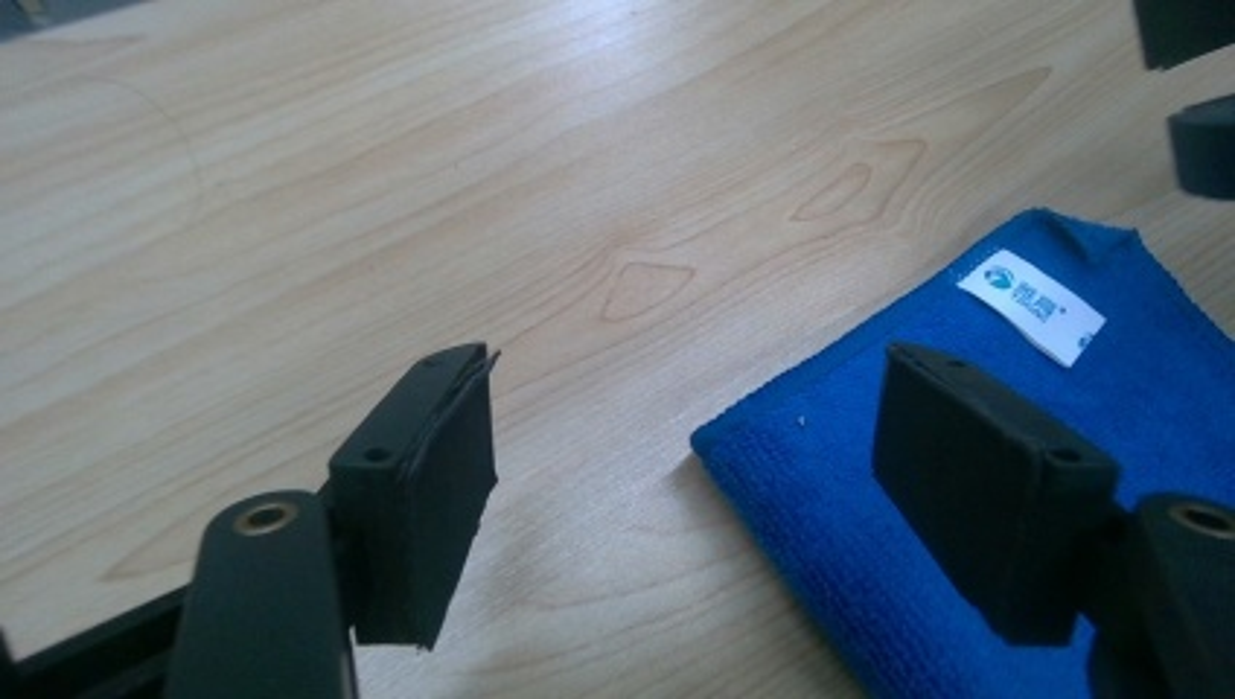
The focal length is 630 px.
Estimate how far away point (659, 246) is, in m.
0.185
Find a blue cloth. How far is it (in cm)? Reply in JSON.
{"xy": [1143, 397], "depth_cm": 16.7}
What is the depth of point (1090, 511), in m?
0.067
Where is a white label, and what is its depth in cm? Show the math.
Location: (1026, 298)
Edge pixels: (983, 266), (1088, 345)
Size in pixels = sqrt((1088 - 983)^2 + (345 - 266)^2) = 131 px
True size: about 3.4 cm
Distance from the camera = focal length * true size / size in pixels = 630 * 3.4 / 131 = 16.4 cm
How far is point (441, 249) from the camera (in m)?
0.179
